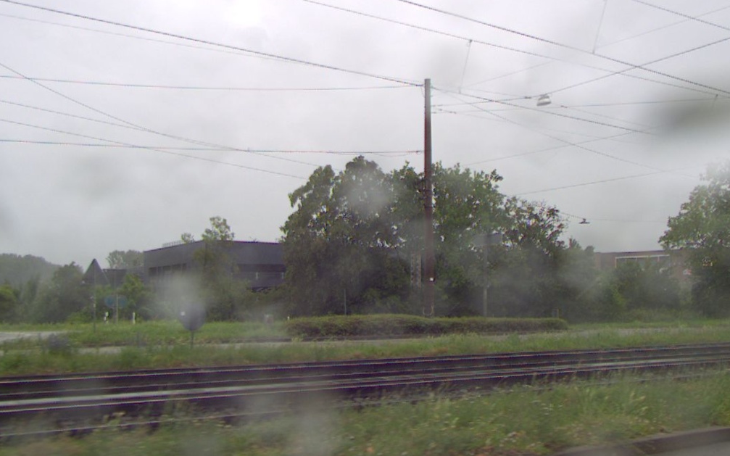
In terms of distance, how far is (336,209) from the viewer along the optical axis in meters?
54.2

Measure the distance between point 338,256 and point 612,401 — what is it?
1635 inches

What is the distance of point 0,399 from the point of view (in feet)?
26.6

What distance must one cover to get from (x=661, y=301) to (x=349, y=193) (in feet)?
98.4

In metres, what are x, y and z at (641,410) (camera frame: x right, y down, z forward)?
(2.88, 1.84, 7.52)

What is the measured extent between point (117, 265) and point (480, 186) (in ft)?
91.9

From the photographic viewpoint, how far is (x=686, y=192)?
6401 centimetres

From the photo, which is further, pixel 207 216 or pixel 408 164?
pixel 207 216

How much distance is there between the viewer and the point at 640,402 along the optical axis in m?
7.73

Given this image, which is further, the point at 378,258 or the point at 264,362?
the point at 378,258

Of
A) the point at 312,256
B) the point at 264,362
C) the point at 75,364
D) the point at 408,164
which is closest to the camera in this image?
the point at 75,364

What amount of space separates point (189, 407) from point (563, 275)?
49943mm

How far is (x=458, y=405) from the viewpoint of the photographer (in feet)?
22.8

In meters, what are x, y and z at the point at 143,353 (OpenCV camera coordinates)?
(-4.07, 2.20, 12.74)

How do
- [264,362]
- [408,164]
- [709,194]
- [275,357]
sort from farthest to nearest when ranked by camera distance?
[709,194] > [408,164] > [275,357] > [264,362]

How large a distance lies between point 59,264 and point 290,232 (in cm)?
2974

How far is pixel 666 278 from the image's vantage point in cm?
6355

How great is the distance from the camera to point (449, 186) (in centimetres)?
5585

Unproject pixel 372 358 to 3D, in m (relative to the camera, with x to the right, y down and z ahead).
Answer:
(0.13, 2.53, 14.29)

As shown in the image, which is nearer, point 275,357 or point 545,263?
point 275,357

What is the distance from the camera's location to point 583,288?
56027mm

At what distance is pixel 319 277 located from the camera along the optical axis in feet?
163

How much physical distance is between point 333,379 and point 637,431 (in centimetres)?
500
